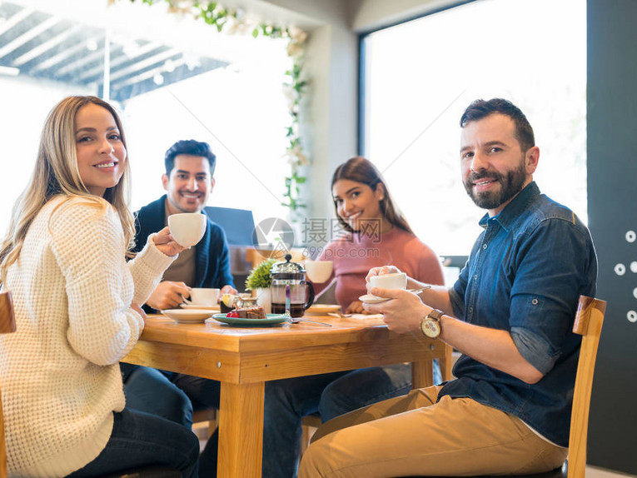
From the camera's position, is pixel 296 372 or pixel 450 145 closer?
pixel 296 372

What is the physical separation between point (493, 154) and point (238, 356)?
764 millimetres

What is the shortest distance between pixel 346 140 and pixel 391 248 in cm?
199

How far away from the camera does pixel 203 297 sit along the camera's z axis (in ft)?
5.89

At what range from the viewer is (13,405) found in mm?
1103

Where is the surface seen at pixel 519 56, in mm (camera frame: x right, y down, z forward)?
(1141, -1040, 3452)

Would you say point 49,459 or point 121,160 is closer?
point 49,459

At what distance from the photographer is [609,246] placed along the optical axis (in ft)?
8.75

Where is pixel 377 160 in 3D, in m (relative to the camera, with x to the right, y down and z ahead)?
(0.41, -0.55, 4.23)

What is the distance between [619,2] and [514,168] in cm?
175

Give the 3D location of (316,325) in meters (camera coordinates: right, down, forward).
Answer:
(0.00, 0.22, 1.52)

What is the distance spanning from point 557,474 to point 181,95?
3.17 meters

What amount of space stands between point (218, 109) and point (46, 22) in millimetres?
1117

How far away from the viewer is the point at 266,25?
13.1ft

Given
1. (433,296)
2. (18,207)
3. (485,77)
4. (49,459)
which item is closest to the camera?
(49,459)

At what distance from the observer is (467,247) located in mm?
3631

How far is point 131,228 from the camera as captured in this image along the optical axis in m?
1.65

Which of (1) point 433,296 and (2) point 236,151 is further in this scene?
(2) point 236,151

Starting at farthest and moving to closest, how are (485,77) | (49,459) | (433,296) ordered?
(485,77) > (433,296) > (49,459)

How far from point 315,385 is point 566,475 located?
2.82 ft

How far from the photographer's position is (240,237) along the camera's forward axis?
12.2 ft

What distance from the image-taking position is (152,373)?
192cm

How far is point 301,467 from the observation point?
4.29 ft
